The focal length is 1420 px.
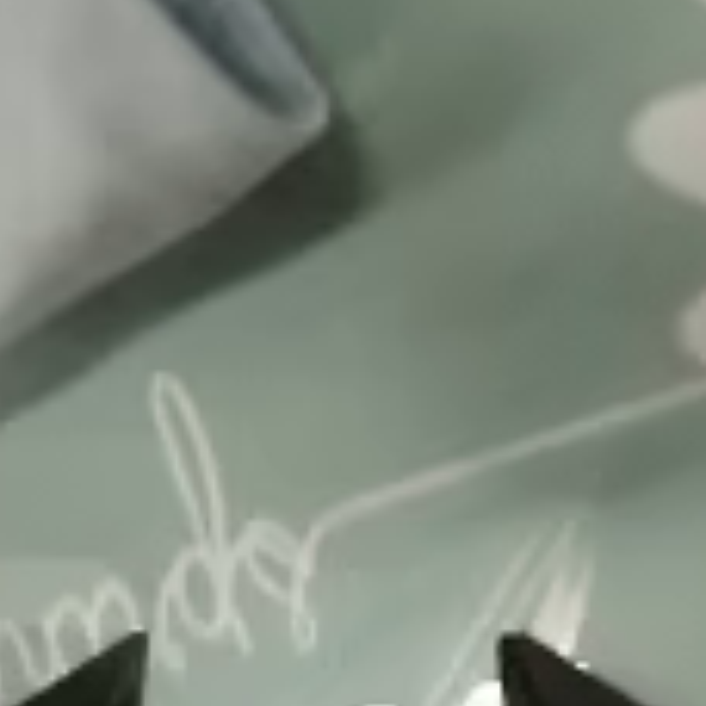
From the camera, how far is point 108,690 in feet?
0.551

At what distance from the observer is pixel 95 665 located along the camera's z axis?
17.6cm

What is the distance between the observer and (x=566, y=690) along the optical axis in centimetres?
17.2

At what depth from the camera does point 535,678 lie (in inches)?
6.95
